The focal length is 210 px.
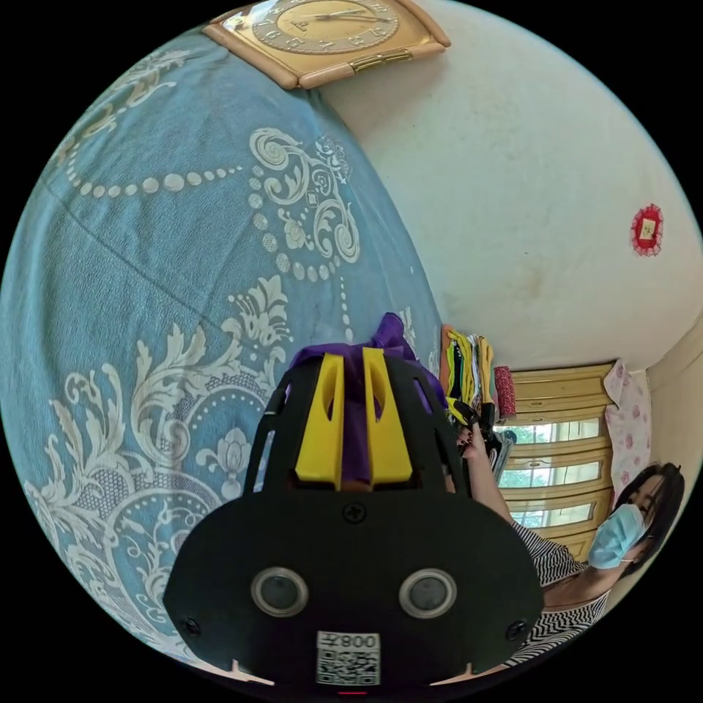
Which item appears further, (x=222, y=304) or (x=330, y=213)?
(x=330, y=213)

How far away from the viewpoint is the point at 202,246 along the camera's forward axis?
0.13 metres

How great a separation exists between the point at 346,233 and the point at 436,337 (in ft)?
2.54

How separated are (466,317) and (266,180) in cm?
116.2

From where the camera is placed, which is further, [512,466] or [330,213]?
[512,466]

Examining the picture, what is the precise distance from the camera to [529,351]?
4.082ft

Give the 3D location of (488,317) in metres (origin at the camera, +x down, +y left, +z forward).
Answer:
(-0.225, -0.772, 1.013)

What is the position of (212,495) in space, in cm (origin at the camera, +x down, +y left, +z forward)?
(11.5, 11.7, 12.4)

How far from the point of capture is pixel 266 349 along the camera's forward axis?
0.623ft

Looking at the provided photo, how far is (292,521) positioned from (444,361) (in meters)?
1.06

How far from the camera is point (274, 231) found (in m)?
0.20

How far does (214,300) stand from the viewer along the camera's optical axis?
0.14 m

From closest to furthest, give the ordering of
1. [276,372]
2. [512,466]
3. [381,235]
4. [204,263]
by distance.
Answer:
[204,263] → [276,372] → [381,235] → [512,466]

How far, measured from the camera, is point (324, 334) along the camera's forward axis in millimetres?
265

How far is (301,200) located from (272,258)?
0.375ft

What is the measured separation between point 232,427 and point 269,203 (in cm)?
23.9

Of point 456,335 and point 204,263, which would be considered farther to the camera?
point 456,335

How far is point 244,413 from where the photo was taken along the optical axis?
0.17 metres

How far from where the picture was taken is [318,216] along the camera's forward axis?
0.26 m

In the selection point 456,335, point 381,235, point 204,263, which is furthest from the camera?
point 456,335

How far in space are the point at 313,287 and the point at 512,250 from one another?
81.9 centimetres

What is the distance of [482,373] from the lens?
2.769 ft

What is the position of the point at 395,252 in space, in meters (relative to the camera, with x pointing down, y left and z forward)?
(-0.284, -0.117, 0.511)
